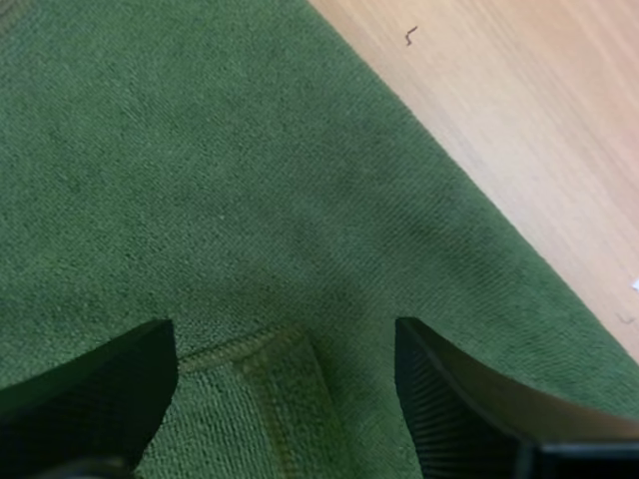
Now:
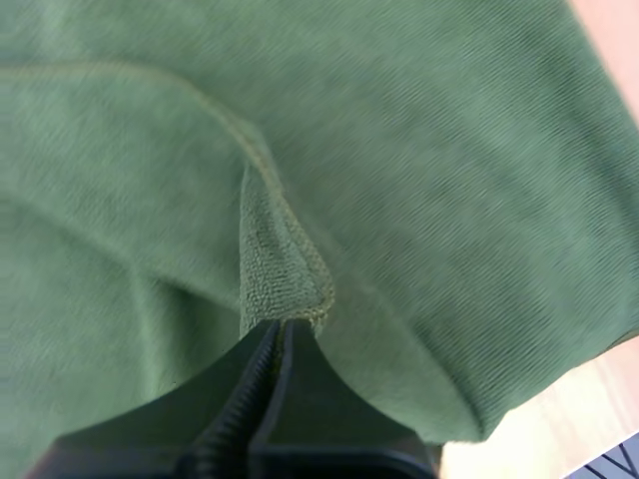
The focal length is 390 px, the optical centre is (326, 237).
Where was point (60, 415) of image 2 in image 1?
out of view
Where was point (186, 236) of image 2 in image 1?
out of view
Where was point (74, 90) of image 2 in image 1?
out of view
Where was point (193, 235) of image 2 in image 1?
out of view
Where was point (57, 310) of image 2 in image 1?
out of view
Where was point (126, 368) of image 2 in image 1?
out of view
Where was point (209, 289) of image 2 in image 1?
out of view
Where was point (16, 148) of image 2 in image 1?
out of view
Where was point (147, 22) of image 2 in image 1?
out of view
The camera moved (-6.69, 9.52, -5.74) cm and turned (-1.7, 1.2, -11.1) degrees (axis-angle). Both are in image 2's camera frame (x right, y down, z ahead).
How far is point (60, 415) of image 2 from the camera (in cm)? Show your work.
In image 1: out of view, so can't triangulate
Estimated depth ≈ 18.9 cm
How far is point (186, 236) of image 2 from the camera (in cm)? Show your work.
In image 1: out of view, so can't triangulate
Estimated depth ≈ 18.9 cm
